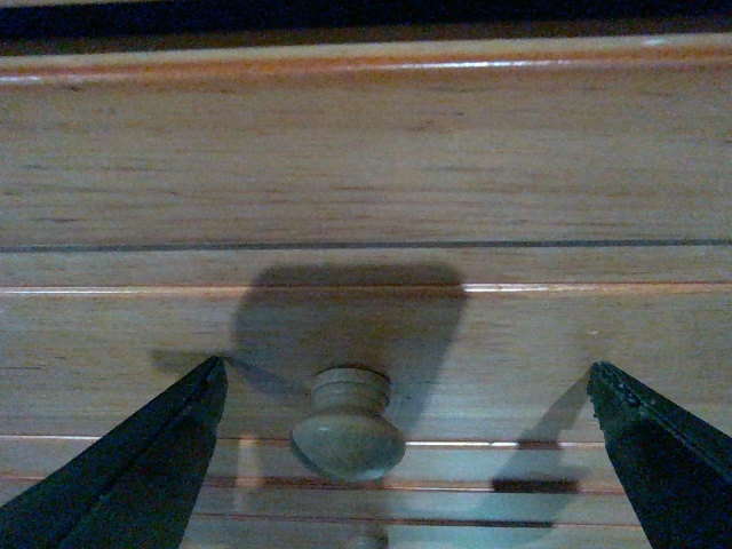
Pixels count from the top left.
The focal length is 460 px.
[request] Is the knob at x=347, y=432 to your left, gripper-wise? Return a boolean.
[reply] true
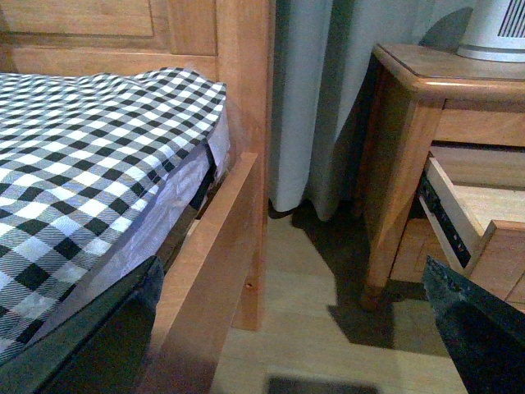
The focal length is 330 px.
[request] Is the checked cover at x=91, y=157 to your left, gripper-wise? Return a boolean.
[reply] true
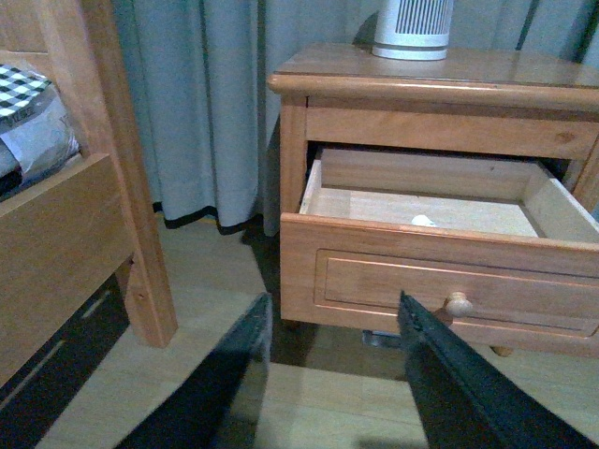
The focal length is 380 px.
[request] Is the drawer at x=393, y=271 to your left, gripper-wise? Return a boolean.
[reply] false
